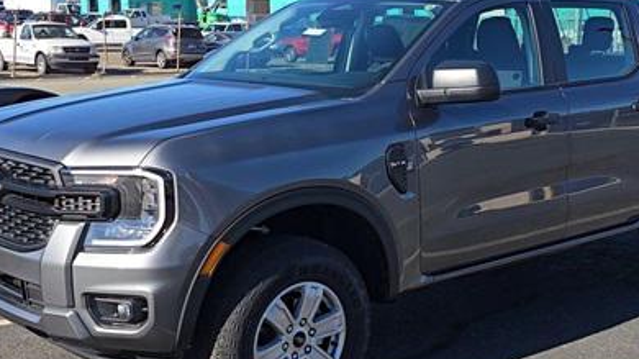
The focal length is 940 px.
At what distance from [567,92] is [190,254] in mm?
2416

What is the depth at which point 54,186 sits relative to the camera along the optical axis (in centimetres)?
367

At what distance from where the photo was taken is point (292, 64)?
191 inches

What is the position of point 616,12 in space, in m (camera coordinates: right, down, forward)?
(1.78, -1.00, 5.61)

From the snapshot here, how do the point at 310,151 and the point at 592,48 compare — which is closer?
the point at 310,151

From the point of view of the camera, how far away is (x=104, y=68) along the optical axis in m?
31.5

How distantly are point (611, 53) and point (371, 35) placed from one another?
63.1 inches

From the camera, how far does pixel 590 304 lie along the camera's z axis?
5.71 meters

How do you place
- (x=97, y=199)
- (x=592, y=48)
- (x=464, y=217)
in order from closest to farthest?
(x=97, y=199) < (x=464, y=217) < (x=592, y=48)

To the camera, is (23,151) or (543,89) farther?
(543,89)

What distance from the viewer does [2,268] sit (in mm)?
3906

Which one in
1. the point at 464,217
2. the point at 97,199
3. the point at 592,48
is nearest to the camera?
the point at 97,199

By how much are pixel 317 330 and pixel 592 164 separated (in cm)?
197

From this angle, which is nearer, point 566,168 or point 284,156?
point 284,156

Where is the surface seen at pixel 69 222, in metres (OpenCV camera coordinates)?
(-0.95, 0.16, 3.64)

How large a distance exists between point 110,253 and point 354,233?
1.18 m

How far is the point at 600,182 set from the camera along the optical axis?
512 cm

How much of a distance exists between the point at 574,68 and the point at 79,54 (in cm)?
2612

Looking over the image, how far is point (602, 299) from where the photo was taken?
5810mm

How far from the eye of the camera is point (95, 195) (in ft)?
11.7

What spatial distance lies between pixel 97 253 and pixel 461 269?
181cm

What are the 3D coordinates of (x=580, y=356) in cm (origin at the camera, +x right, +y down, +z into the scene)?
(136, 92, 480)

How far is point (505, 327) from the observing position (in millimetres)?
5299
